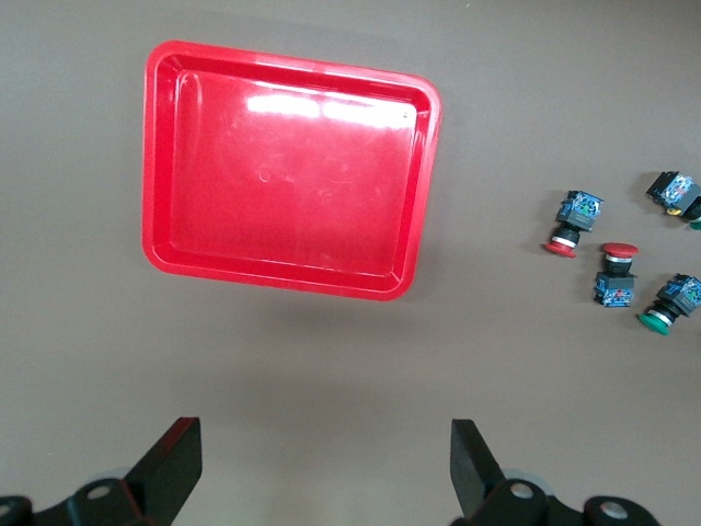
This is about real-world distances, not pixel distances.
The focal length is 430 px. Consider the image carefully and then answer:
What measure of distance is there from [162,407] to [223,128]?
0.388 metres

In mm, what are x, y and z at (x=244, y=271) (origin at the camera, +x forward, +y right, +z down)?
(525, -135, 4)

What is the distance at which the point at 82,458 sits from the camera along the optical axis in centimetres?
61.0

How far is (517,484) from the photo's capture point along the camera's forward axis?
0.107 meters

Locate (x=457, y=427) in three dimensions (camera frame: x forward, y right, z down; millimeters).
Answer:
(138, 34, 52)

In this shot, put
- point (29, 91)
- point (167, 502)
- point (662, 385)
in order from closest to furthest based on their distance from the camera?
point (167, 502)
point (29, 91)
point (662, 385)

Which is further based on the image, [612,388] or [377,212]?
[612,388]

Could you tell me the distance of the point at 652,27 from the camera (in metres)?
0.482

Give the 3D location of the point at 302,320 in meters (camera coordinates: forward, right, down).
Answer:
(0.563, -0.068, 0.070)

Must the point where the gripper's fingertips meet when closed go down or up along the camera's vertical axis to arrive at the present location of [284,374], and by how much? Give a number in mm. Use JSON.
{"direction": "down", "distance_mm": 83}

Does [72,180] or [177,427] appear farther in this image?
[72,180]

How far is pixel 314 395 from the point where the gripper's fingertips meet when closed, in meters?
0.441

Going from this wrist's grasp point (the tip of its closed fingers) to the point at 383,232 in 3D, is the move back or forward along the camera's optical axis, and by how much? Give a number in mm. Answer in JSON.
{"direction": "forward", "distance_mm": 371}

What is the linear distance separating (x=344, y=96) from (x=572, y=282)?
0.374 meters

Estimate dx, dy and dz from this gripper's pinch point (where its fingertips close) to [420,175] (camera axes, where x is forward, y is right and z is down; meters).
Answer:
(0.329, 0.087, -0.169)

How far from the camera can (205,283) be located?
550mm

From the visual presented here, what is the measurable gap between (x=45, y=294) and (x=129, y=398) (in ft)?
0.582

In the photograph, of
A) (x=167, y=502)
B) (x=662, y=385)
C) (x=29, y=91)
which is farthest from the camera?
(x=662, y=385)

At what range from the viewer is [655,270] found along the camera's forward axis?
0.552 m

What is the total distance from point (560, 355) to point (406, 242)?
0.273 meters

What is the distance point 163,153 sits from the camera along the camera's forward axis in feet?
1.633

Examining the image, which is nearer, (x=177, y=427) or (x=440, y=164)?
(x=177, y=427)

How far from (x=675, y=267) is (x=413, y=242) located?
1.162 ft

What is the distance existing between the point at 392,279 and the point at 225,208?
22.7cm

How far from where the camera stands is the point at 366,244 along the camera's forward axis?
0.539m

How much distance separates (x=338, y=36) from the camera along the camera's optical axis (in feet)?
1.581

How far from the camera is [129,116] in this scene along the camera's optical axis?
0.500 meters
